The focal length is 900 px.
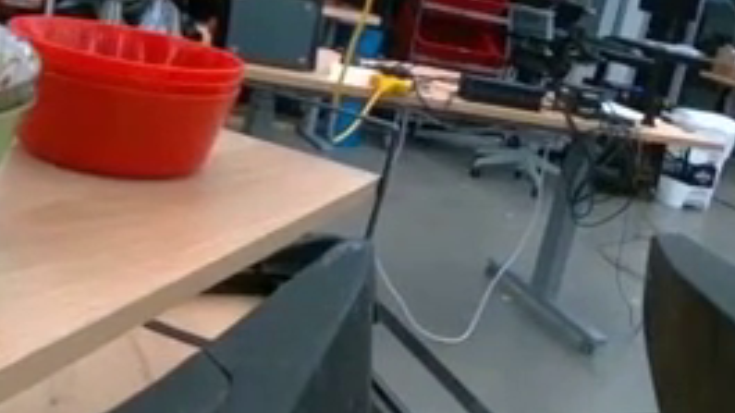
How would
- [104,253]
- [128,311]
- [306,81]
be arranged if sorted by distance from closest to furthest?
[128,311], [104,253], [306,81]

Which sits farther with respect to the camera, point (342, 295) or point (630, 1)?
point (630, 1)

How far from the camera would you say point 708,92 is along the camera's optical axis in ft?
18.71

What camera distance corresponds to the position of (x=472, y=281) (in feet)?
11.13

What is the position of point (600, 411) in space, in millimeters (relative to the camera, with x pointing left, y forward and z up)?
(-665, 2582, -579)

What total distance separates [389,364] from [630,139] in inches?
40.41

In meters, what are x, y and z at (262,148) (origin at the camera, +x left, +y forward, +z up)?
(0.065, 0.560, 0.037)

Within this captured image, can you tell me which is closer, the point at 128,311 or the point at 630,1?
the point at 128,311

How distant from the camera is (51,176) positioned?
42.2 cm

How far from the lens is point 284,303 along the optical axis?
87mm

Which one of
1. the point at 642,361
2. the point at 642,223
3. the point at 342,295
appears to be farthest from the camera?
the point at 642,223

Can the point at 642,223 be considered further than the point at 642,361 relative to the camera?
Yes

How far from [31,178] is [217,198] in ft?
0.28

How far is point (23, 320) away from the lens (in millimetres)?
287

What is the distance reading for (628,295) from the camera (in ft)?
11.58

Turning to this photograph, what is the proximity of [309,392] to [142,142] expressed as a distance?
0.38m

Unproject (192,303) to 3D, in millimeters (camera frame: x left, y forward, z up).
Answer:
(129, 683, -70)

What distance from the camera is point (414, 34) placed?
179.61 inches

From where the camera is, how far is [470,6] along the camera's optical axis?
15.171ft

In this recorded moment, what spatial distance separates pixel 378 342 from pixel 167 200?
233.3 centimetres

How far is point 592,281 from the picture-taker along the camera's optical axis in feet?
11.74

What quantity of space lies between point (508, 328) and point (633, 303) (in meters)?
0.68

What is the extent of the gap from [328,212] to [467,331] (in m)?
2.53
